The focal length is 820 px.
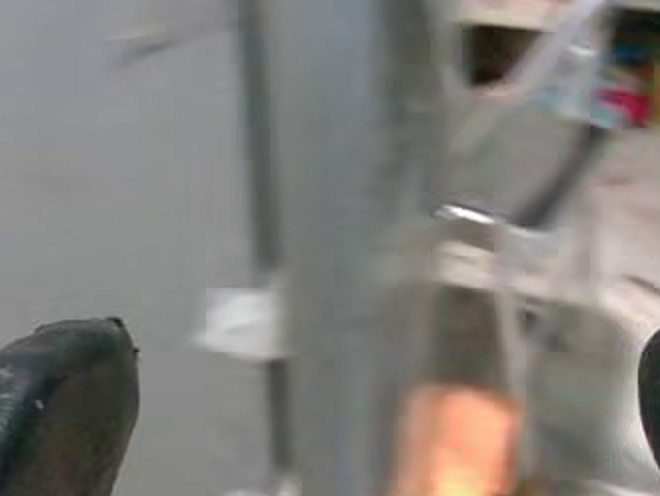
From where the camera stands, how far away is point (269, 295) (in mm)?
341

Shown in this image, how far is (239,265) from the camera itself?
13.12 inches

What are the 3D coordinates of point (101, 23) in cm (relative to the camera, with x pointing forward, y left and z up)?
(29.2, 8.0, 7.8)

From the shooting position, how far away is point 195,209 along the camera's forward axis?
12.76 inches

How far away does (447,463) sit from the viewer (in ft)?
2.87

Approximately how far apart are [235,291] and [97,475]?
0.26m

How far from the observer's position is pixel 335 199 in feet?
1.02

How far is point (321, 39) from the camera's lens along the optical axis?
27.8 centimetres

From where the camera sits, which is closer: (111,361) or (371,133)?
(111,361)

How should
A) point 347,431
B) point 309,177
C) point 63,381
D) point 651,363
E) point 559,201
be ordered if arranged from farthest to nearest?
point 559,201
point 347,431
point 309,177
point 651,363
point 63,381

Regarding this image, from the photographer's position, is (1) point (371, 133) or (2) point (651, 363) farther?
(1) point (371, 133)

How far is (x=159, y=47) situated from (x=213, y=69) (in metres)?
0.02

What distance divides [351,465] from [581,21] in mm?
581

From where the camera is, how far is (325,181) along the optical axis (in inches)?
12.03

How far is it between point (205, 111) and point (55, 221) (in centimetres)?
9.6

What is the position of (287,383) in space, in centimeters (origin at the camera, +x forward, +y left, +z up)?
(36.6, 2.0, -6.2)

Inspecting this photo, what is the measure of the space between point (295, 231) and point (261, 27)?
0.08 meters

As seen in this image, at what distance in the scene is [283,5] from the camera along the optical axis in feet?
0.89

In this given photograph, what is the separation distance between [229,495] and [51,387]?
36.4 centimetres

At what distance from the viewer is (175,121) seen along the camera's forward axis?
30.5cm

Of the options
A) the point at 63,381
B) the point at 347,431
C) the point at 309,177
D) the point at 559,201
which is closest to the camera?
the point at 63,381

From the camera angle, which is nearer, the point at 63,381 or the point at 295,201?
the point at 63,381

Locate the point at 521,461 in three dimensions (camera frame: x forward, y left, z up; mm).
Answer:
(986, -238, -267)
